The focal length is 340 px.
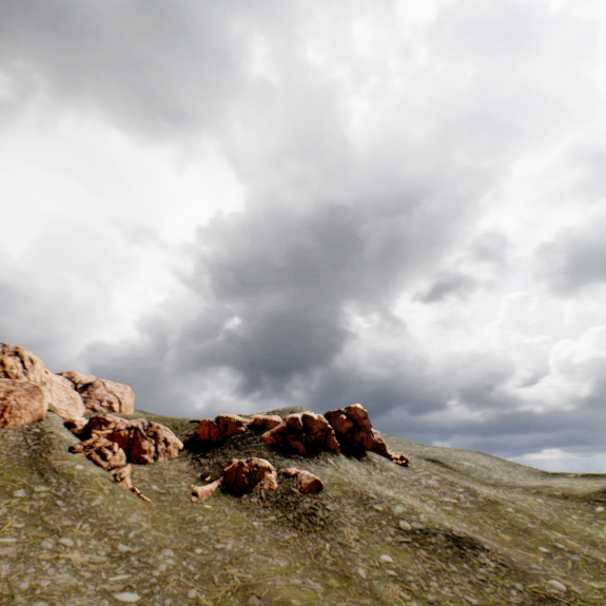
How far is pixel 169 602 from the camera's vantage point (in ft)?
71.6

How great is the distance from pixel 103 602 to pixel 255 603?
31.4 ft

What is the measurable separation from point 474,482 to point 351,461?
2999cm

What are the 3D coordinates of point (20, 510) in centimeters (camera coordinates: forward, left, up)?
(2566, 2180, -1619)

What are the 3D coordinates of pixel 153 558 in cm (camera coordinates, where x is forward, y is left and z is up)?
(2561, 1156, -1988)

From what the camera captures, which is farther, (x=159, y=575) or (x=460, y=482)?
(x=460, y=482)

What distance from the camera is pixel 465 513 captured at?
132ft

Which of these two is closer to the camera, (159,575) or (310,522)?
(159,575)

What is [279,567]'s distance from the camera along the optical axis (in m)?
26.5

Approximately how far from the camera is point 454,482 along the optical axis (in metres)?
49.1

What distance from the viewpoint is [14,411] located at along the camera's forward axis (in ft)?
127

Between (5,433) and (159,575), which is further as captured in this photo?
(5,433)

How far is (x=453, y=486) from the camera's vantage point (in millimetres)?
47758

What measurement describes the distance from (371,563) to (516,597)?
1162cm

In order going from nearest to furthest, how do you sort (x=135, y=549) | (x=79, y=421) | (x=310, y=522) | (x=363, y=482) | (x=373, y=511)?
(x=135, y=549) → (x=310, y=522) → (x=373, y=511) → (x=363, y=482) → (x=79, y=421)

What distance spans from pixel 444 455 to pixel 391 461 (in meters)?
29.6

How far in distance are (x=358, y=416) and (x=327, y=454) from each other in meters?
12.6

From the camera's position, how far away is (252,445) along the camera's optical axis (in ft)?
156

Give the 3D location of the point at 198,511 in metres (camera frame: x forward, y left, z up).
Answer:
(33.81, 10.59, -21.43)

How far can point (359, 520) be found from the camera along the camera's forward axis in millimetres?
34023

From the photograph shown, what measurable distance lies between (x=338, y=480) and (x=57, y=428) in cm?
3518

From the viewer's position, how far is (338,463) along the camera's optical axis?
46305 millimetres

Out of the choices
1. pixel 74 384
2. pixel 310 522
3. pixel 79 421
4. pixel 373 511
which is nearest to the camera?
pixel 310 522
